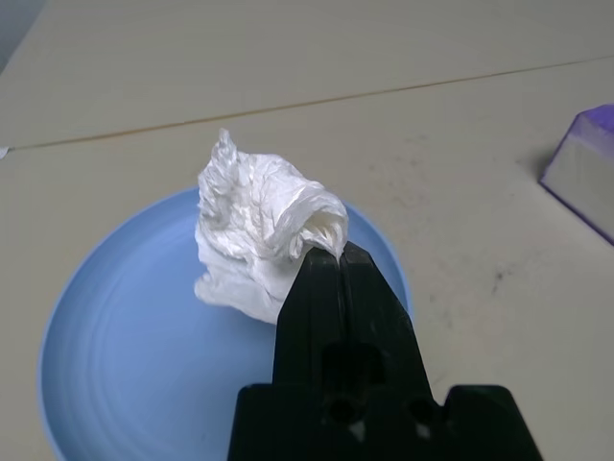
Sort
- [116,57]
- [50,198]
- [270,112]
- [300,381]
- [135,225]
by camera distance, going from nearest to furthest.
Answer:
[300,381]
[135,225]
[50,198]
[270,112]
[116,57]

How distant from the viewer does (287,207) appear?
0.410 feet

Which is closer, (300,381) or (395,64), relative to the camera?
(300,381)

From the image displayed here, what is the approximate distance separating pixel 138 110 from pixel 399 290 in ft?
1.196

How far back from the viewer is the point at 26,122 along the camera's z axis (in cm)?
43.0

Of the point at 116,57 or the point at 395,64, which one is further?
the point at 116,57

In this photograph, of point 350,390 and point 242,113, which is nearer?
point 350,390

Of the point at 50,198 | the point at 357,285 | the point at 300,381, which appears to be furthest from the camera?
the point at 50,198

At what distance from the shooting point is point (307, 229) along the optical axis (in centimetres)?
12.2

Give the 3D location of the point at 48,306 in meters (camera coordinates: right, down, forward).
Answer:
(-0.179, 0.051, 0.259)

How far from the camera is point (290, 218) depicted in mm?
122

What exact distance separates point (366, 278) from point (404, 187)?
223mm

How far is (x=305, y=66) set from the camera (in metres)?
0.458

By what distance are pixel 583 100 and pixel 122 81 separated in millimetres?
521

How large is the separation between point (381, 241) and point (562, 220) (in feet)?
0.488

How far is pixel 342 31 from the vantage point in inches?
20.16

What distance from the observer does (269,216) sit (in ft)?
0.424

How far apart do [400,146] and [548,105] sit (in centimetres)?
15.8

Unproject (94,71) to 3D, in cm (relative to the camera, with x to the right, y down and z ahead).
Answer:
(-28.5, -21.6, 50.2)

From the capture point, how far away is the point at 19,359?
236 millimetres

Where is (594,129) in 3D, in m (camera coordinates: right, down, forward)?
(0.186, -0.067, 0.242)

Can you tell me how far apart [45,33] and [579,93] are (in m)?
0.762

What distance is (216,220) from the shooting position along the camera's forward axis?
0.461 feet
